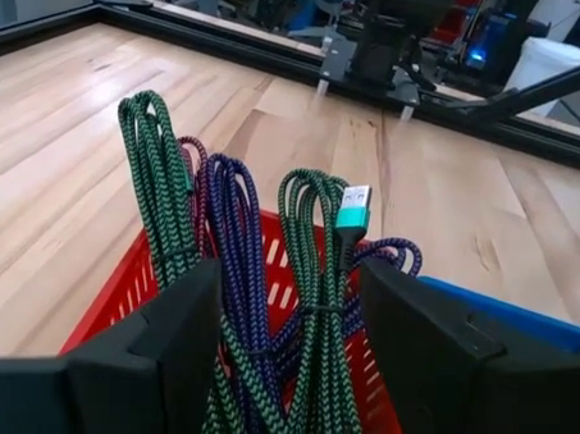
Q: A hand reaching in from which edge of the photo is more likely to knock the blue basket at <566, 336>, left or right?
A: right
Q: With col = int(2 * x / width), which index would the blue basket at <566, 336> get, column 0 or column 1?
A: column 1
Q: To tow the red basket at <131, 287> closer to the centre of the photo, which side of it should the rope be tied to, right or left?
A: right
